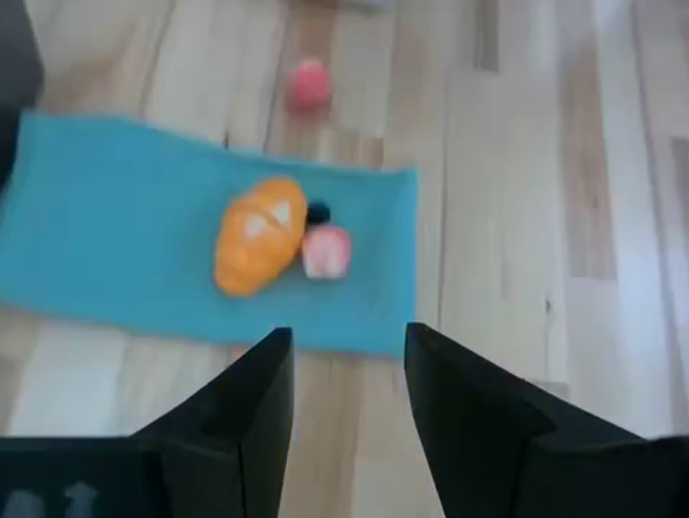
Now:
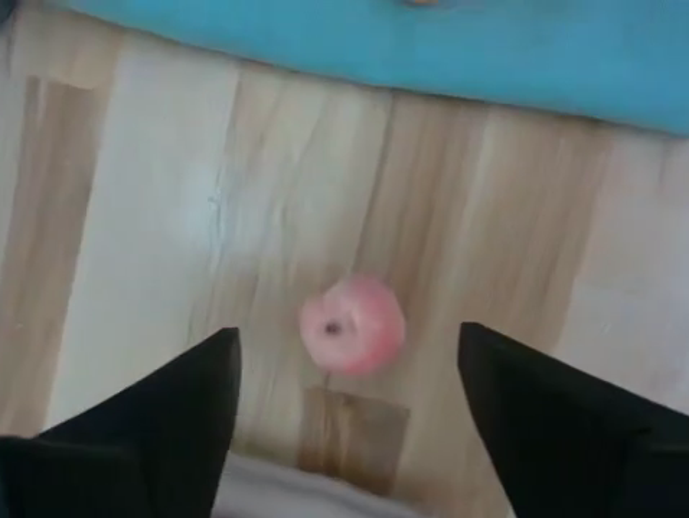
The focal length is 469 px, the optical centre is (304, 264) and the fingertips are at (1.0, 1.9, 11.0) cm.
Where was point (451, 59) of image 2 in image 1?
[261, 327]
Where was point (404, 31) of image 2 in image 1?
[232, 312]
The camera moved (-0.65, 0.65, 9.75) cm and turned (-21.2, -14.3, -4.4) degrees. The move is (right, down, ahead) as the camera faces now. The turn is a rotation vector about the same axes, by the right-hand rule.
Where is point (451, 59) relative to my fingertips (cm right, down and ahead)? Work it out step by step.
Same point in image 1: (261, 327)
Lens distortion: small
Corrected for the turn = (261, 327) rotated by (21.2, 14.3, 4.4) degrees = (382, 151)
Disparity in y = 151 − 59 = 92 px
Pixels from centre = 151 − 264 = -113 px
Depth = (focal length × move down − pixels from centre × move ahead) / disparity = (469 × 0.65 − (-113) × 9.75) / 92 = (304.85 − (-1101.75)) / 92 = 1406.6 / 92 = 15.3 cm
Right of the camera = (x − centre x) × depth / focal length = (451 − 304) × 15.3 / 469 = 4.8 cm
Down from the camera = (y − centre y) × depth / focal length = (59 − 264) × 15.3 / 469 = -6.7 cm
Offset = (right, down, depth) − fingertips = (4.8, -6.7, 15.3) − (1.0, 1.9, 11.0) = (3.8, -8.6, 4.3) cm
Would closing now pinch that exact spot? no
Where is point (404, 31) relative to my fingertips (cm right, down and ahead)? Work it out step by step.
Same point in image 1: (232, 312)
Lens distortion: small
Corrected for the turn = (232, 312) rotated by (21.2, 14.3, 4.4) degrees = (354, 133)
Disparity in y = 133 − 31 = 102 px
Pixels from centre = 133 − 264 = -131 px
Depth = (focal length × move down − pixels from centre × move ahead) / disparity = (469 × 0.65 − (-131) × 9.75) / 102 = (304.85 − (-1277.25)) / 102 = 1582.1 / 102 = 15.5 cm
Right of the camera = (x − centre x) × depth / focal length = (404 − 304) × 15.5 / 469 = 3.3 cm
Down from the camera = (y − centre y) × depth / focal length = (31 − 264) × 15.5 / 469 = -7.7 cm
Offset = (right, down, depth) − fingertips = (3.3, -7.7, 15.5) − (1.0, 1.9, 11.0) = (2.3, -9.6, 4.5) cm
Would closing now pinch that exact spot? no
